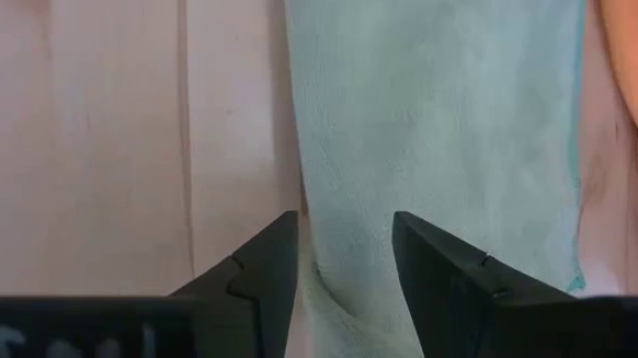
The distance from the camera to the orange cloth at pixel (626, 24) is 0.215m.
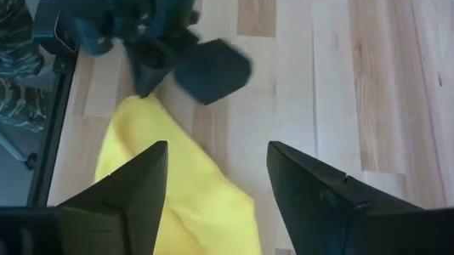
The distance from the camera to the yellow towel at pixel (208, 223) is 0.259m.
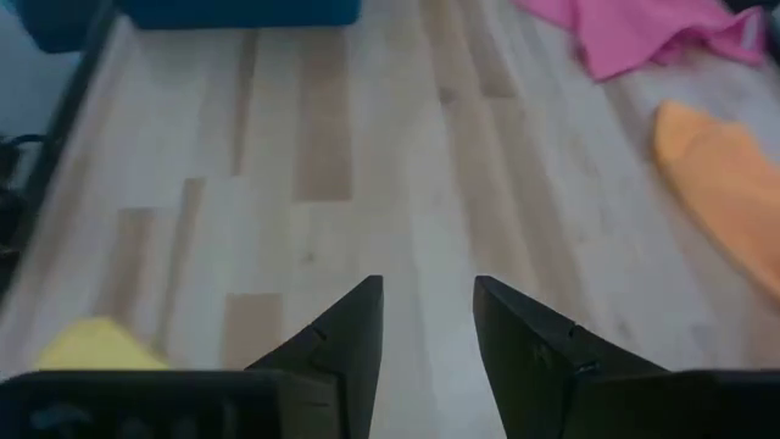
The distance from the camera to the orange towel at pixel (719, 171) is 0.320m.
